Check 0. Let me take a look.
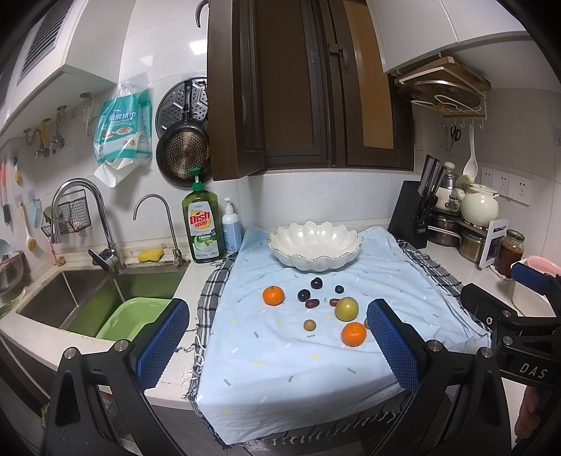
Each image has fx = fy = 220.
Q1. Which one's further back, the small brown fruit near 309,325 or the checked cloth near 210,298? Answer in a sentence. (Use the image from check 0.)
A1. Of the two, the small brown fruit near 309,325 and the checked cloth near 210,298, the farther is the checked cloth.

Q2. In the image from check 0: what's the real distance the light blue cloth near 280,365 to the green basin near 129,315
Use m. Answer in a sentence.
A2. The direct distance between the light blue cloth near 280,365 and the green basin near 129,315 works out to 0.648 m.

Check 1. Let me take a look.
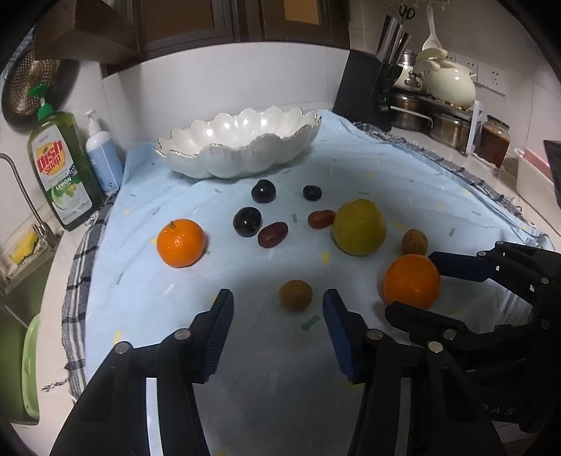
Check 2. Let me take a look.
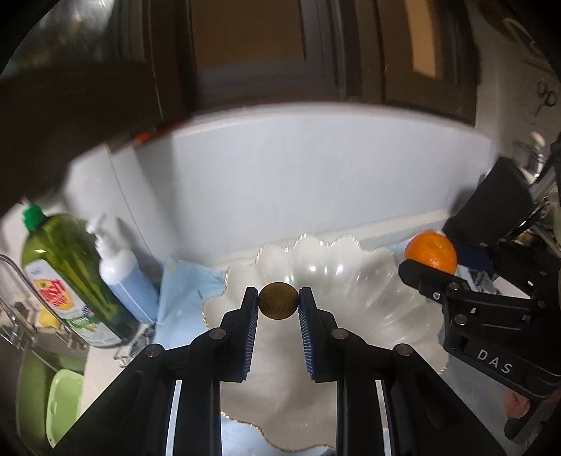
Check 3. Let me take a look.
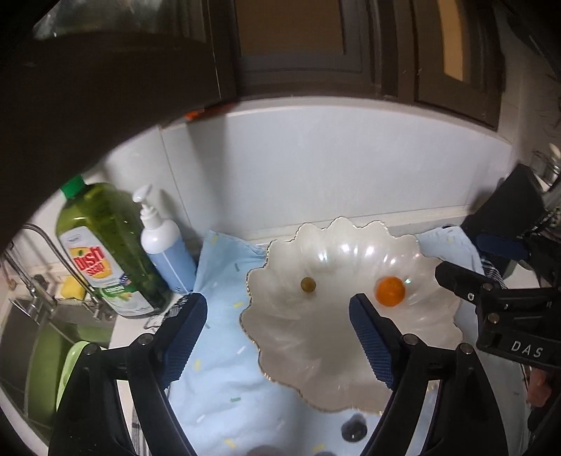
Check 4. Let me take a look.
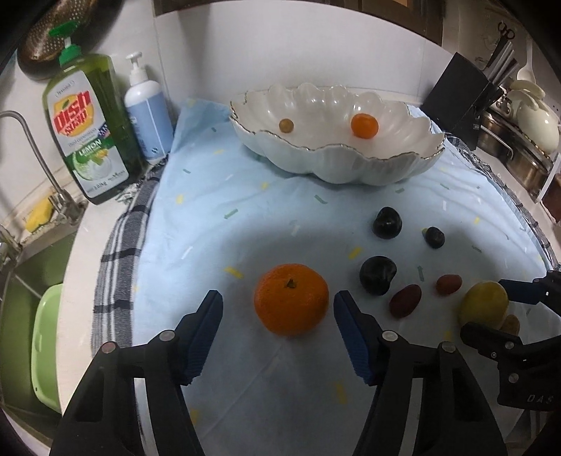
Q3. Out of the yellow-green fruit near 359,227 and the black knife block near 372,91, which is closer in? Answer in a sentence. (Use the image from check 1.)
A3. Looking at the yellow-green fruit near 359,227 and the black knife block near 372,91, what sits nearer the lens is the yellow-green fruit.

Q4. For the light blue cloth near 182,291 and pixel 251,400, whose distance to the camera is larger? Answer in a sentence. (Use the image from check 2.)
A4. Between the light blue cloth near 182,291 and pixel 251,400, the more distant from the lens is the light blue cloth near 182,291.

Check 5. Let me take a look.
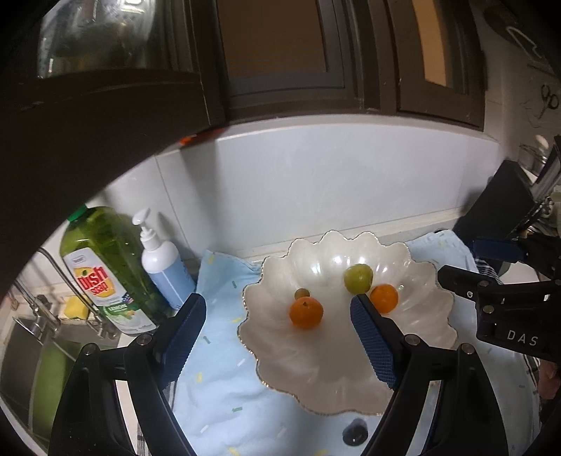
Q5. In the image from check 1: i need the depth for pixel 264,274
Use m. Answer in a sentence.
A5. The distance between the camera and pixel 264,274 comes out to 0.175 m.

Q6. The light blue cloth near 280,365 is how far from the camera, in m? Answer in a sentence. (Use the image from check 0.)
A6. From the look of it, the light blue cloth near 280,365 is 0.306 m from the camera.

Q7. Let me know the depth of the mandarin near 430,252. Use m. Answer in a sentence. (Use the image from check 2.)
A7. The image puts the mandarin near 430,252 at a depth of 0.120 m.

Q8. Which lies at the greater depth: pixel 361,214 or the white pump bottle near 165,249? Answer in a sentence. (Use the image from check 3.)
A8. Of pixel 361,214 and the white pump bottle near 165,249, the one with the larger depth is pixel 361,214.

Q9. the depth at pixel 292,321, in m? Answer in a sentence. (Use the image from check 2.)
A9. Pixel 292,321 lies at roughly 0.282 m from the camera.

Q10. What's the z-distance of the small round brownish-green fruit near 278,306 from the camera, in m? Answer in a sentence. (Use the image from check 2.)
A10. From the lens, the small round brownish-green fruit near 278,306 is about 0.112 m away.

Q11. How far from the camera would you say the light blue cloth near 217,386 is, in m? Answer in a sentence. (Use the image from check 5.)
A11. The estimated depth of the light blue cloth near 217,386 from the camera is 0.230 m.

